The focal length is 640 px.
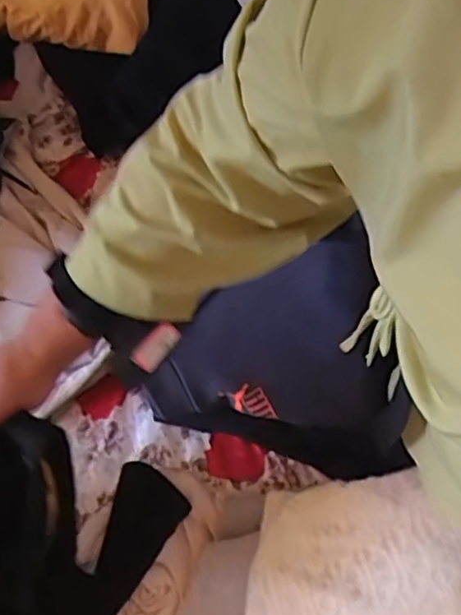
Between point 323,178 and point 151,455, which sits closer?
point 323,178

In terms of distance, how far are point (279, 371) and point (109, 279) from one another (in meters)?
0.292

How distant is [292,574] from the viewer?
618 mm

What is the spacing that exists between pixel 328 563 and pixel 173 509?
17.8 centimetres

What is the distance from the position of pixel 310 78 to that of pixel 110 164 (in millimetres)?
727

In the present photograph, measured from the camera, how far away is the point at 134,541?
681 mm

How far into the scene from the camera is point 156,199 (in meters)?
0.403

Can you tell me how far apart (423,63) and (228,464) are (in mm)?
595

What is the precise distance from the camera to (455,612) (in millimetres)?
545

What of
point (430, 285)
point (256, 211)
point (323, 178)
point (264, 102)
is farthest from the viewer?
point (256, 211)

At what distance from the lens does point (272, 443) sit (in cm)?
72.2

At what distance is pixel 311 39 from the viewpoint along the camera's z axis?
0.810 feet

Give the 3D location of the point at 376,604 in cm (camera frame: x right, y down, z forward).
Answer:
(12.4, 25.1, 56.7)

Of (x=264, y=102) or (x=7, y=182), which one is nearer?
(x=264, y=102)

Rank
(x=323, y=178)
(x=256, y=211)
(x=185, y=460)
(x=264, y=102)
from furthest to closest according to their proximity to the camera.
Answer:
1. (x=185, y=460)
2. (x=256, y=211)
3. (x=323, y=178)
4. (x=264, y=102)

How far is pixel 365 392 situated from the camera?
0.689 m

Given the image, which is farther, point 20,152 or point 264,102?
point 20,152

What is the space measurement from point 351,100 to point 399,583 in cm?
46.6

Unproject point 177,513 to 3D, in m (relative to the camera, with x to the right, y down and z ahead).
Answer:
(-0.057, 0.218, 0.702)

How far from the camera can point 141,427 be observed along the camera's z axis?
765 mm

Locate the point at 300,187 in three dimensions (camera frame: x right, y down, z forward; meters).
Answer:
(0.039, -0.067, 0.353)

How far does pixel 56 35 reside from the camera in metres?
0.807

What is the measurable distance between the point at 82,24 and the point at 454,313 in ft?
2.331
